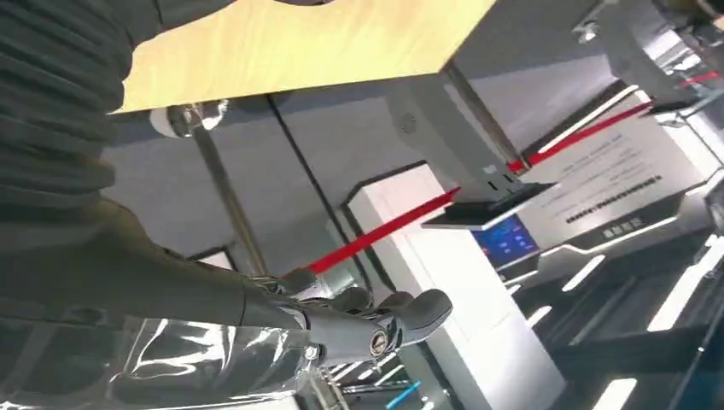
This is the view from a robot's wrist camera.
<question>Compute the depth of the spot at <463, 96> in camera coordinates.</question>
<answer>Looks like 2.11 m.</answer>
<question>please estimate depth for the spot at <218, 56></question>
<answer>Approximately 0.39 m.</answer>
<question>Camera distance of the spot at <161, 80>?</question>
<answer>Looks like 0.37 m.</answer>
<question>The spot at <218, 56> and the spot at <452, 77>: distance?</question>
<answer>That's roughly 1.94 m.</answer>
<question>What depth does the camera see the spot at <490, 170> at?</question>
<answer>Approximately 1.46 m.</answer>
